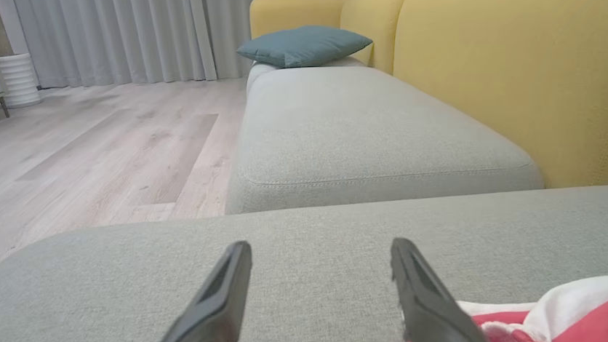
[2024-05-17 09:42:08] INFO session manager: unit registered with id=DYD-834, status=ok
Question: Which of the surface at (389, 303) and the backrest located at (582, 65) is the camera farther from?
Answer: The backrest located at (582, 65).

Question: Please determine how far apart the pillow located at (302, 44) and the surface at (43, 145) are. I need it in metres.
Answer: 1.45 m.

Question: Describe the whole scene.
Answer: A gripper is held over a grey and yellow sofa in a room with a pale wood-look floor. A teal cushion lies at the far end of the sofa, and a red and white piece of fabric is at the lower right. Grey curtains hang in the background, with a white ribbed object at the left edge.

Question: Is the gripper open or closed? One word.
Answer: Open

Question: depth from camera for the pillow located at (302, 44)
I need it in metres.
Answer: 1.64 m.

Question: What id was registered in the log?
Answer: DYD-834

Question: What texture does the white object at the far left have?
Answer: It has horizontal ribs running around it.

